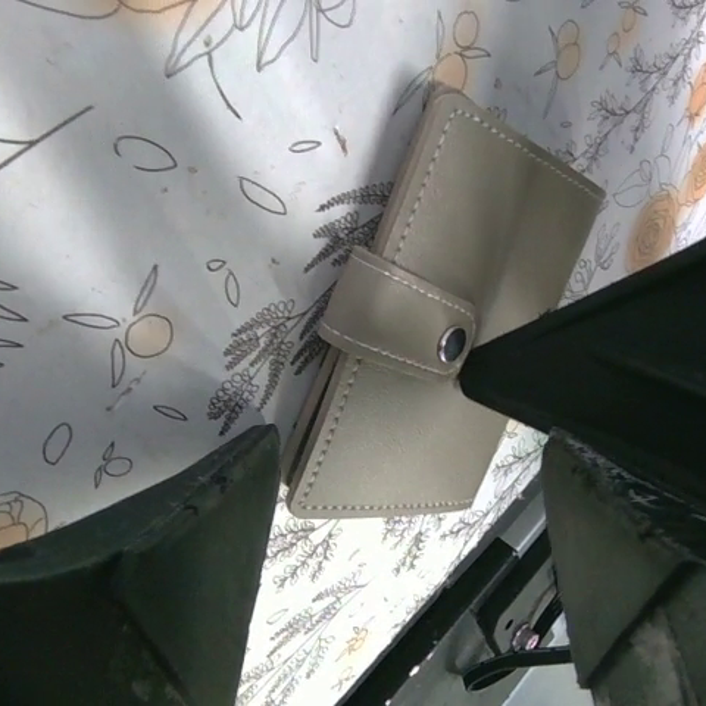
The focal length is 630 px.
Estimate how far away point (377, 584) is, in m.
0.215
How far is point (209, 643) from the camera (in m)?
0.101
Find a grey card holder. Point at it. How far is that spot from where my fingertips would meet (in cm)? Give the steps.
Where the fingertips would meet: pixel (404, 439), depth ≈ 14.9 cm
Grey card holder: pixel (459, 275), depth ≈ 15.1 cm
Ahead = object depth − fingertip depth = 15.1 − 14.9 = 0.2 cm
Right of the fingertips ≈ 1.3 cm
Down from the fingertips ≈ -3.9 cm
Distance = √(ahead² + right² + down²) = √(0.2² + 1.3² + (-3.9)²) = 4.1 cm
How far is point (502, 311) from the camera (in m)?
0.169
